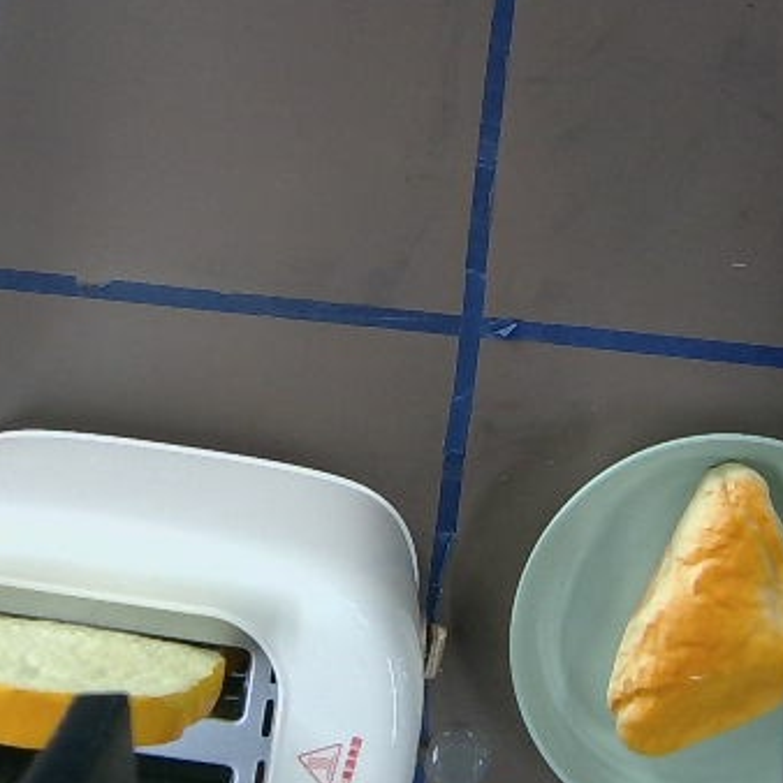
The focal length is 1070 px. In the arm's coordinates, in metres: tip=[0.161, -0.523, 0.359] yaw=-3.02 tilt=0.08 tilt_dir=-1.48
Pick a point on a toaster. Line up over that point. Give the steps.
Toaster: at (267, 564)
Where the gripper would land: (399, 432)
Gap right in the picture ~ -0.050 m
Gap up in the picture ~ -0.027 m
Picture right, in the arm's axes = (cos(yaw), sin(yaw)) = (cos(-3.02), sin(-3.02)) = (-0.993, -0.121)
Picture up, in the arm's axes = (-sin(yaw), cos(yaw)) = (0.121, -0.993)
Move = gap right * picture right + gap up * picture up = -0.050 * (-0.993, -0.121) + (-0.027) * (0.121, -0.993) = (0.046, 0.033) m
Goal = tip + move = (0.161, -0.523) + (0.046, 0.033) = (0.207, -0.490) m
Distance to move = sqrt(0.046**2 + 0.033**2) = 0.057 m
Already lined up (within 0.02 m)? 0.057 >= 0.02, so no
